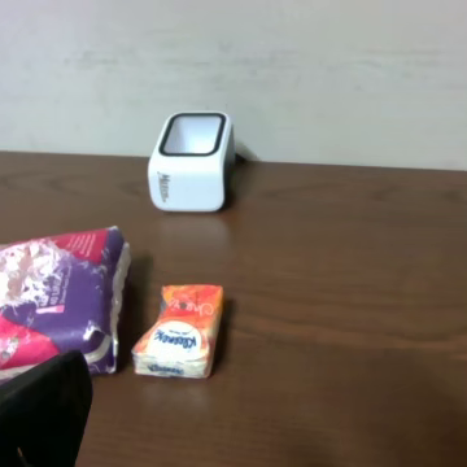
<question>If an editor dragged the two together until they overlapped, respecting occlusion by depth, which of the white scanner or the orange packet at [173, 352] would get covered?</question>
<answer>the white scanner</answer>
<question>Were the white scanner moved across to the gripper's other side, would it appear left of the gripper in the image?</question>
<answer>no</answer>
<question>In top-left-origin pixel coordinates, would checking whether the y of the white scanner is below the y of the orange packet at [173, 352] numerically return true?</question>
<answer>yes</answer>
